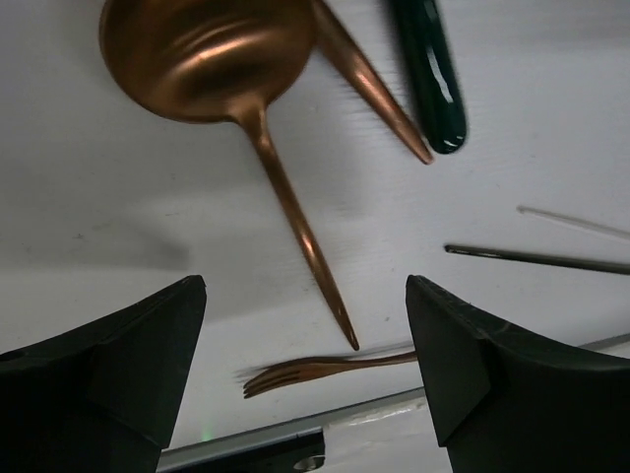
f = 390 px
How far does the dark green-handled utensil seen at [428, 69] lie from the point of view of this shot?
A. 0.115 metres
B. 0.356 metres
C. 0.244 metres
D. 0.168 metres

A.

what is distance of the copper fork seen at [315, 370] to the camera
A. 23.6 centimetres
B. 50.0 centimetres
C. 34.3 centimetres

A.

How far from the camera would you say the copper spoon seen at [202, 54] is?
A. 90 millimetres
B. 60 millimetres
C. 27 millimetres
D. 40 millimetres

A.

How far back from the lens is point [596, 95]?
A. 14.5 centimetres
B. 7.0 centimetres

A.

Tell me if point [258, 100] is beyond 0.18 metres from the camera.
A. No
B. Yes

A.

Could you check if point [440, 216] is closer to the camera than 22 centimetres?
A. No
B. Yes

B.

